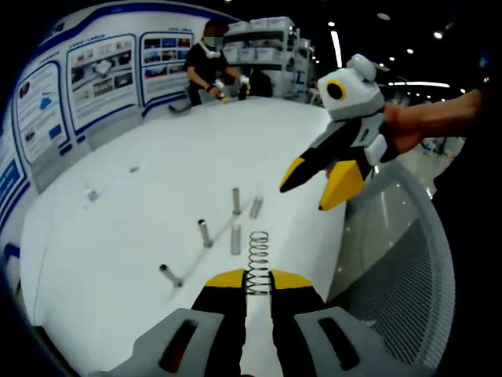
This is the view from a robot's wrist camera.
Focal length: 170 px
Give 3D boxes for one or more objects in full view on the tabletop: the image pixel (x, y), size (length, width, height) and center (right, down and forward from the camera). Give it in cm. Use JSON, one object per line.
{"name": "metal bolt", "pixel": [177, 282], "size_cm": [1.3, 1.1, 5.9], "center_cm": [-10.5, 11.9, 18.4]}
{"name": "metal bolt", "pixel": [207, 241], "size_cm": [1.2, 1.2, 5.8], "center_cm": [-7.0, 7.2, 24.5]}
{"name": "metal bolt", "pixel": [235, 191], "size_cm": [1.3, 0.7, 5.6], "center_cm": [-2.6, 2.8, 30.2]}

